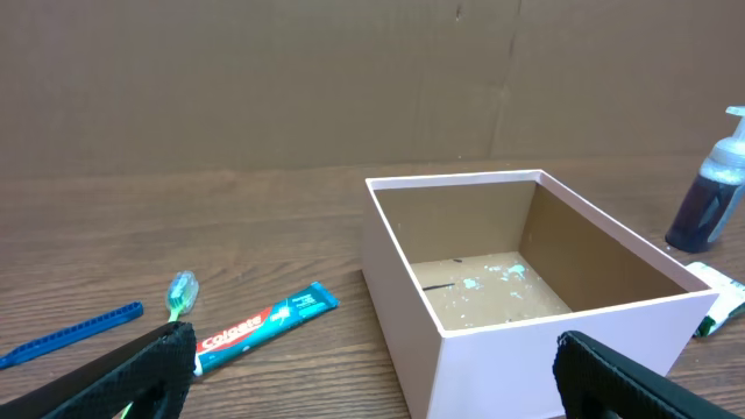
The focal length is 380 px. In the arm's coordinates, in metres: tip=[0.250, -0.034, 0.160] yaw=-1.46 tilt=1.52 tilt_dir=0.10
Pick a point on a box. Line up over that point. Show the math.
Box: pixel (451, 222)
Going straight down, the gripper lands: below the picture
Gap right in the picture ≈ 0.089 m
Gap up in the picture ≈ 0.268 m
Picture right, in the arm's axes = (cos(yaw), sin(yaw)) = (cos(-1.46), sin(-1.46)) = (0.111, -0.994)
Picture up, in the arm's axes = (-sin(yaw), cos(yaw)) = (0.994, 0.111)
Move = gap right × picture right + gap up × picture up = 0.089 × (0.111, -0.994) + 0.268 × (0.994, 0.111) = (0.276, -0.059) m
Target = tip + move = (0.250, -0.034) + (0.276, -0.059) = (0.526, -0.093) m
Length of the move = √(0.276² + (-0.059)²) = 0.282 m
Lined up before moving (within 0.02 m)? 0.282 ≥ 0.02, so no
